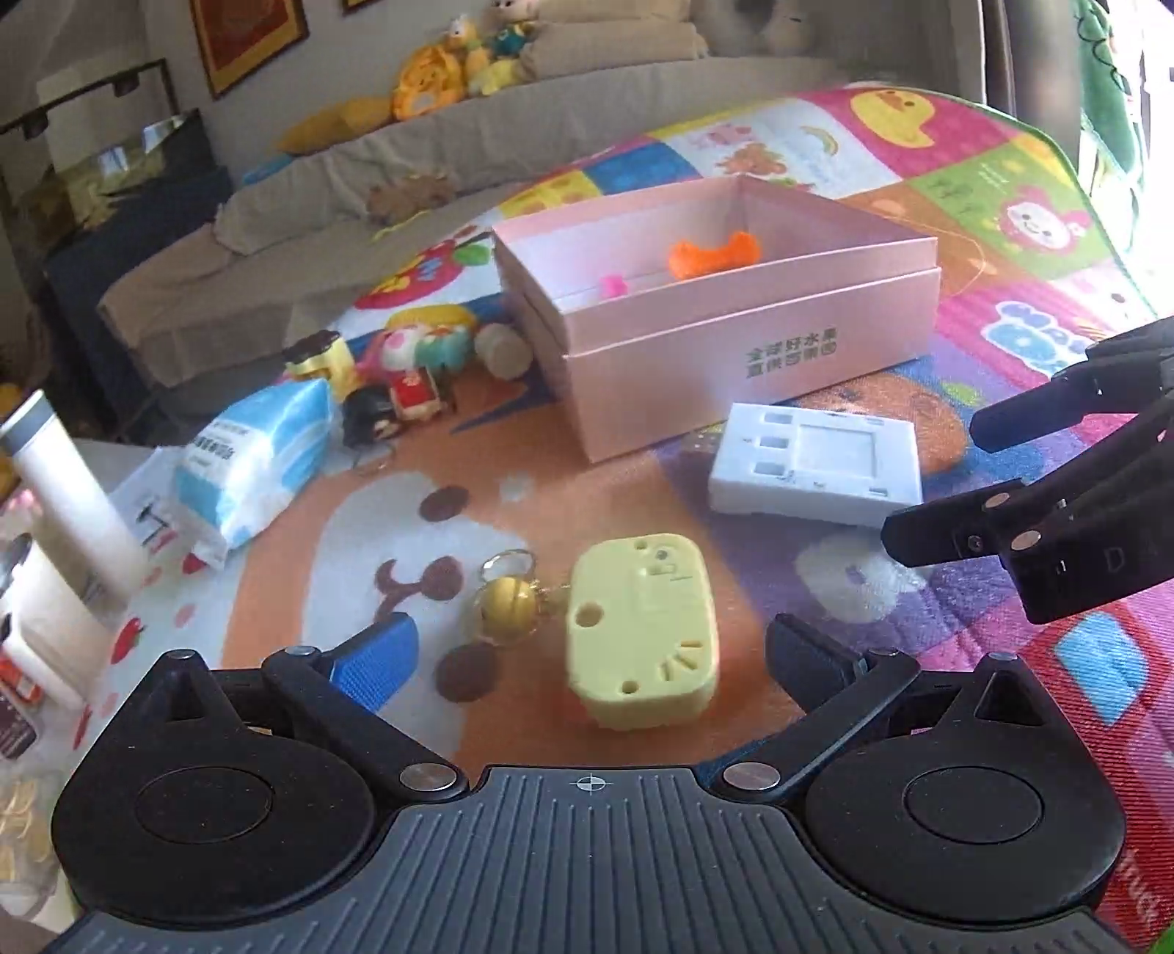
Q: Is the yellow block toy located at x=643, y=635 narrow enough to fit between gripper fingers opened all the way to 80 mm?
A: yes
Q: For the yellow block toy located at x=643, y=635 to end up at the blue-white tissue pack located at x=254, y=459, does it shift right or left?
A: left
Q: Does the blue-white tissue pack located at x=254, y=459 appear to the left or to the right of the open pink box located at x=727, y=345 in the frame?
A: left
